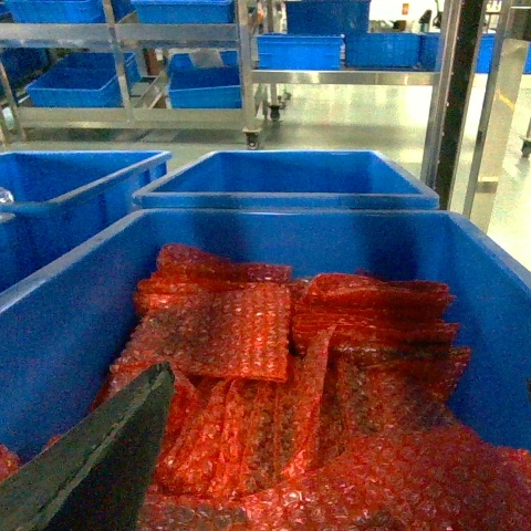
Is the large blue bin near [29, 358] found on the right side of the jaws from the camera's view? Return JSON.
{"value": false}
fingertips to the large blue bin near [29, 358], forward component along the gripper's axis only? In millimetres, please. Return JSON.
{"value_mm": 133}
